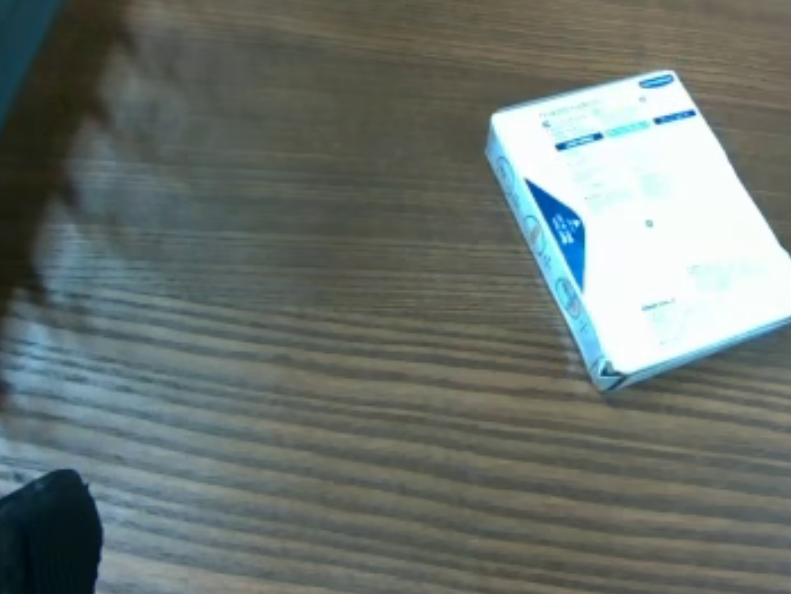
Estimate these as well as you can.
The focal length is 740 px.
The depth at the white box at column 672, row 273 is 9.8 in.
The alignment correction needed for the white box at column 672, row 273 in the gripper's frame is 2.6 in to the right and 1.8 in down.
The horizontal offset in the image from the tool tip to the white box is 2.6 in to the right.
